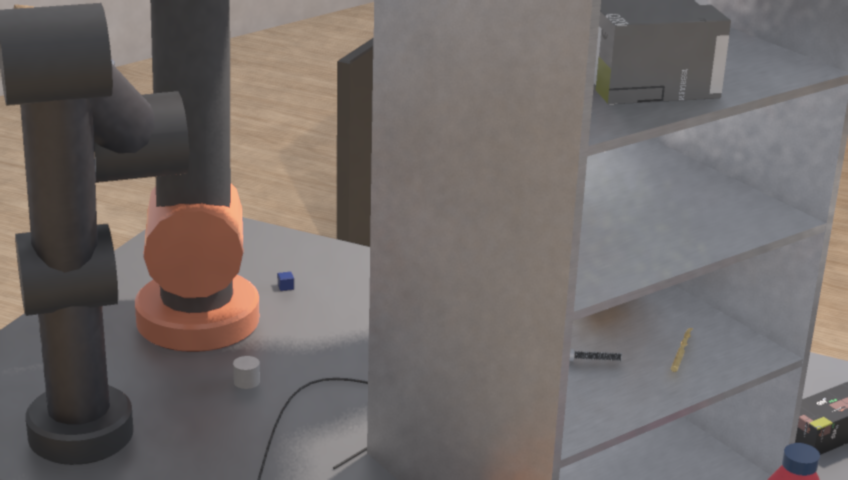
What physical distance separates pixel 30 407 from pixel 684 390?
0.642m

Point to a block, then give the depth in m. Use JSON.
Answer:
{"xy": [285, 281], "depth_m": 1.768}

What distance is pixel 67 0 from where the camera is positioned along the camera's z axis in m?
4.240

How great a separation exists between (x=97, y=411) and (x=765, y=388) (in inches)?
25.65

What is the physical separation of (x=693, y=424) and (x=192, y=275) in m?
0.557

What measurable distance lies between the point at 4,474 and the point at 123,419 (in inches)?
4.86

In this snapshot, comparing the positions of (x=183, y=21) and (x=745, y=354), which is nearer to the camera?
(x=745, y=354)

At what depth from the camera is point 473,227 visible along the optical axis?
48.42 inches

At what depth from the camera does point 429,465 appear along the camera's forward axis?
1.385 meters

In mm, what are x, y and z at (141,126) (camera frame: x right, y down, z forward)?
(-255, -103, 1338)

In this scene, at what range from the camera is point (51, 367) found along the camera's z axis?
1.424 meters

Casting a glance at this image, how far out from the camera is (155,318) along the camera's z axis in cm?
163.8

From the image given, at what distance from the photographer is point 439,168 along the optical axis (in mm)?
1250

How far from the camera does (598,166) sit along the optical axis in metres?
1.413

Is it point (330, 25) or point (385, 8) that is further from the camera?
point (330, 25)

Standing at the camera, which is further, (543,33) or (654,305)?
(654,305)

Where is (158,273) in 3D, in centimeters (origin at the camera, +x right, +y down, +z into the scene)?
(-28.7, 3.6, 160.4)

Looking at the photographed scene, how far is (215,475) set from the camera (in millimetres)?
1440
